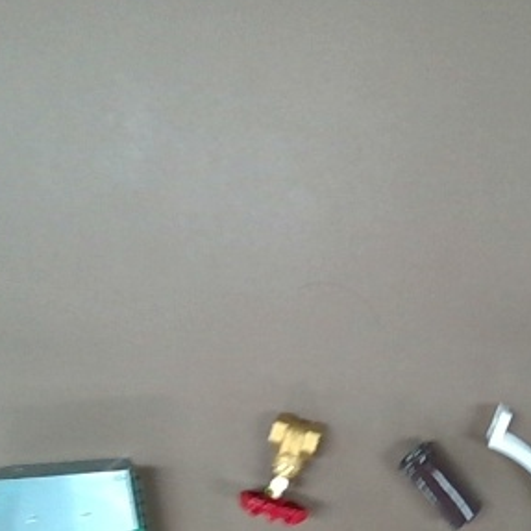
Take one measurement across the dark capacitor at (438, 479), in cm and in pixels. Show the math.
Physical size ≈ 6.6 cm
Edges: (412, 450), (473, 519)
Size in the image = √((473 - 412)² + (519 - 450)²) = 92 px
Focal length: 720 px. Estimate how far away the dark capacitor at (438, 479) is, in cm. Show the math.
Depth = focal length · physical size / size in the image = 720 · 6.6 / 92 = 51.7 cm
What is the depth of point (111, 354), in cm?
53.7
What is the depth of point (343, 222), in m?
0.509
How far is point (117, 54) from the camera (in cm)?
49.9
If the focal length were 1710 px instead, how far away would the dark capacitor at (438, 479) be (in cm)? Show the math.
Depth = focal length · physical size / size in the image = 1710 · 6.6 / 92 = 122.7 cm
